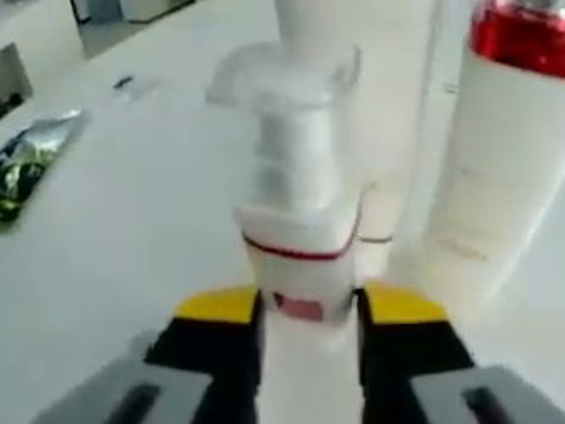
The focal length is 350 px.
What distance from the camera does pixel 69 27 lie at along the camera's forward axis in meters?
1.460

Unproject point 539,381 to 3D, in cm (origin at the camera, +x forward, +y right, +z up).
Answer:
(11.2, 10.9, -8.5)

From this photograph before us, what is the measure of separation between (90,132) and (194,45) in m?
0.194

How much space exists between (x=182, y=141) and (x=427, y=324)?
222 millimetres

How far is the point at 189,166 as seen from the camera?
0.238m

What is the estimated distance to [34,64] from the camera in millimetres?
1383

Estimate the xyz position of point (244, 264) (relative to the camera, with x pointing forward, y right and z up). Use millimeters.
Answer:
(180, -20, -28)

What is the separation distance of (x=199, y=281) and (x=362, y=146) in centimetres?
11.4

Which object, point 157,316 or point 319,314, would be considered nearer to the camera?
point 319,314

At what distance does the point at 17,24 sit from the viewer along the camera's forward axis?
1.197m

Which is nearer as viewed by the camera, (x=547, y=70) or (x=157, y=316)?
(x=547, y=70)

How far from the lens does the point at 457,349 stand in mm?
76

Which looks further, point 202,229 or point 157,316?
point 202,229

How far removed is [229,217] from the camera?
0.666 feet

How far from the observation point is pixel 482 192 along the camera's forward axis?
8.7 cm

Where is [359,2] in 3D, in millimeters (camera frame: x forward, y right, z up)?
(71, 18, 50)

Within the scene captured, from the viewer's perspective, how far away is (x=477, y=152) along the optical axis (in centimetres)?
7.9

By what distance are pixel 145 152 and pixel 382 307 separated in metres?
0.217

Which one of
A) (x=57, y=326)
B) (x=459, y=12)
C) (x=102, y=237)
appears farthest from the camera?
(x=459, y=12)

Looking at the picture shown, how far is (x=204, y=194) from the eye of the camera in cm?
21.8

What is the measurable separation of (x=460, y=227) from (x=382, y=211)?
0.102ft

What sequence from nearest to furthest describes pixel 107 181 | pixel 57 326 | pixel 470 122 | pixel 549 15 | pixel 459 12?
pixel 549 15 → pixel 470 122 → pixel 57 326 → pixel 107 181 → pixel 459 12

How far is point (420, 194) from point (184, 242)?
5.48 inches
